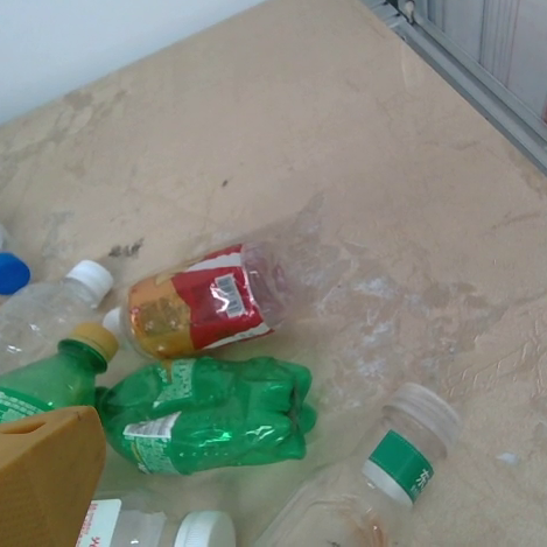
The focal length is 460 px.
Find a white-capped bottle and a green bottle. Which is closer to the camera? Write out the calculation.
White-capped bottle: pixel (357, 500), depth ≈ 20.8 cm
Green bottle: pixel (186, 418), depth ≈ 25.0 cm
Compare the depths: 20.8 < 25.0
Closer: white-capped bottle
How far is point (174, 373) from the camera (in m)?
0.282
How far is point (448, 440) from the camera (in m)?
0.234
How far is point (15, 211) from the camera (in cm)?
44.0
